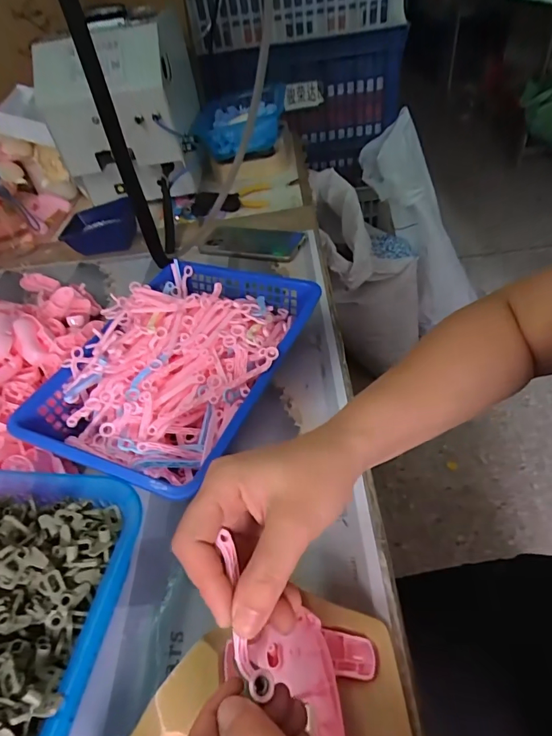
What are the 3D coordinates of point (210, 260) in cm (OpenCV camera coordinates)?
(-10.3, -16.9, 68.6)

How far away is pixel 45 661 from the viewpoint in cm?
26.7

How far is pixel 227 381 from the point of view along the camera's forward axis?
40.0 cm

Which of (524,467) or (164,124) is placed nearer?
(164,124)

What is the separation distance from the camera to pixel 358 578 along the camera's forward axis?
0.328 meters

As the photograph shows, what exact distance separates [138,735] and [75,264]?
0.659m

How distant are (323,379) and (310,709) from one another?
29.0 cm

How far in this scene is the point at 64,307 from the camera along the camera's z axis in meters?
0.556

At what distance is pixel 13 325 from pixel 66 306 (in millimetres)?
83

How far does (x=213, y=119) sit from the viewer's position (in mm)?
883

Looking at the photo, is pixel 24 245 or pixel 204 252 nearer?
pixel 204 252

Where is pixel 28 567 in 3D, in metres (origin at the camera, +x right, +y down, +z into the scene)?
(-0.169, 0.136, 0.297)

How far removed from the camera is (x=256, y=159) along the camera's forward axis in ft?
2.774

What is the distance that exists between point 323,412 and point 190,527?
0.801ft

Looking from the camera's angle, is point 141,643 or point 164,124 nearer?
point 141,643

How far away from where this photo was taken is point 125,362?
1.389 feet

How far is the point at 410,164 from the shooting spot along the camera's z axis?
1209 millimetres

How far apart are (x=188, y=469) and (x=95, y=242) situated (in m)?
0.508

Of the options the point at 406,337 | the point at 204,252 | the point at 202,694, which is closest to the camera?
the point at 202,694

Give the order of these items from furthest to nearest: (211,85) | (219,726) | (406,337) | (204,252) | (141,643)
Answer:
1. (406,337)
2. (211,85)
3. (204,252)
4. (141,643)
5. (219,726)

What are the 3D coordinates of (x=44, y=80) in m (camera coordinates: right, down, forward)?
(-0.340, -0.423, 0.638)

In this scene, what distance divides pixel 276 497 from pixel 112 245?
0.635 metres

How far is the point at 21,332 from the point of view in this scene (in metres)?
0.492
